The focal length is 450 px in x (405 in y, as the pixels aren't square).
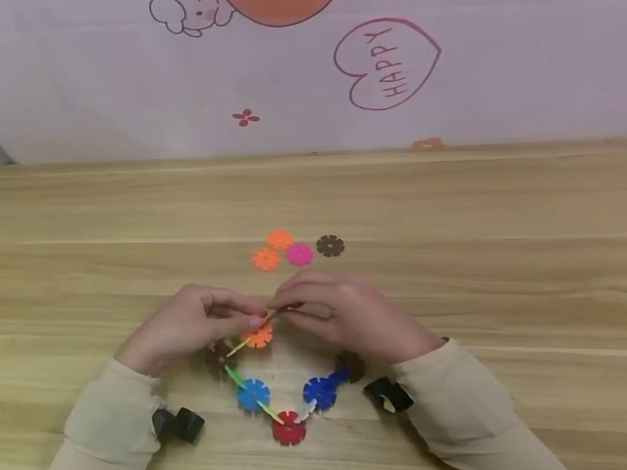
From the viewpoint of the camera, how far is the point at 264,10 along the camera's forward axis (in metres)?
0.450

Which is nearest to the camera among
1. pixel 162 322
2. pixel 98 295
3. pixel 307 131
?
pixel 162 322

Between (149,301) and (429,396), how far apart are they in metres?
0.308

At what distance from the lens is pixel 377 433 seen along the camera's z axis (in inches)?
18.41

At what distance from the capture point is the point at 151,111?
55.4 centimetres

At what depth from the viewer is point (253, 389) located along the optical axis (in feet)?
1.466

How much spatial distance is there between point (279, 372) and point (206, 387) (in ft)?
0.259

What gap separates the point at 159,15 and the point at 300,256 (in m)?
0.340

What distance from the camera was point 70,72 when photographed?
1.623 feet

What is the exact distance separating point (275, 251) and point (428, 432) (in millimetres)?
257

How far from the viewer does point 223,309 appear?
46.0 cm

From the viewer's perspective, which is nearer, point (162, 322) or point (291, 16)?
point (162, 322)

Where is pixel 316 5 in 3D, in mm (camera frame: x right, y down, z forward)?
(4, -250, 452)

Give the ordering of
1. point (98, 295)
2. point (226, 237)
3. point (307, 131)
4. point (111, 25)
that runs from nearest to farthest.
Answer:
point (111, 25) → point (98, 295) → point (226, 237) → point (307, 131)

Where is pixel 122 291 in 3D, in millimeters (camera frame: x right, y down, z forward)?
(-227, 77, 514)

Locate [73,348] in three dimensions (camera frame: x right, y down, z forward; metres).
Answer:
(-0.268, 0.147, 0.473)

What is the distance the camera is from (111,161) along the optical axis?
0.620m

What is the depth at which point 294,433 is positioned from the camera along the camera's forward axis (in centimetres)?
44.6

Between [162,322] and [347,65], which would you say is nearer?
[162,322]

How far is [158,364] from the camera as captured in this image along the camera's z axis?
39.5cm

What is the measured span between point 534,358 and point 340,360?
0.614 ft

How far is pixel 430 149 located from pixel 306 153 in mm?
163
